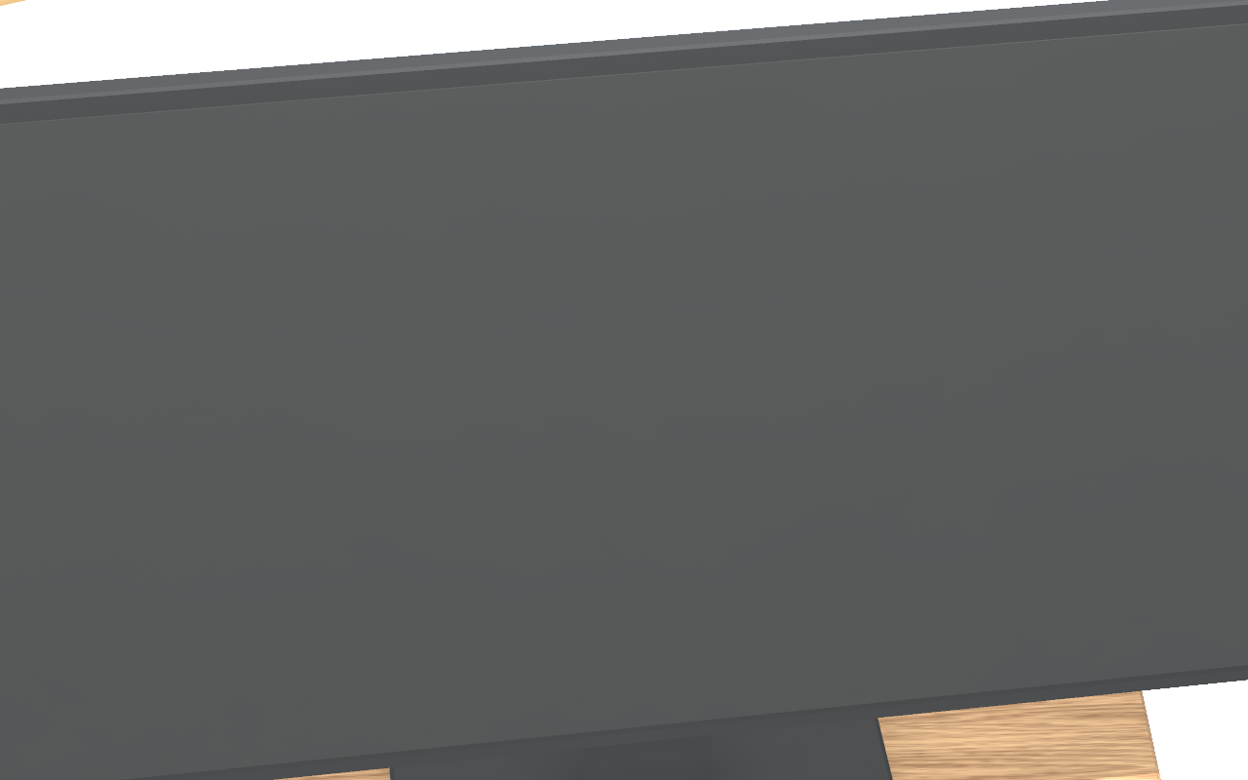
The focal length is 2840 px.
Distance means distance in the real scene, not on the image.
line length the spot at x=935, y=466 to the spot at x=586, y=733 ... 19.8 cm
the spot at x=935, y=466 z-depth ... 109.0 cm
which farther the spot at x=859, y=98 vs the spot at x=586, y=733 ... the spot at x=586, y=733
distance the spot at x=389, y=549 to the spot at x=1148, y=695 ... 136.2 cm
Distance (the spot at x=381, y=453, the spot at x=859, y=98) ... 22.7 cm
more distant: the spot at x=1121, y=649 or the spot at x=1148, y=695 ... the spot at x=1148, y=695
the spot at x=389, y=549 distance from viewpoint ... 108.3 cm
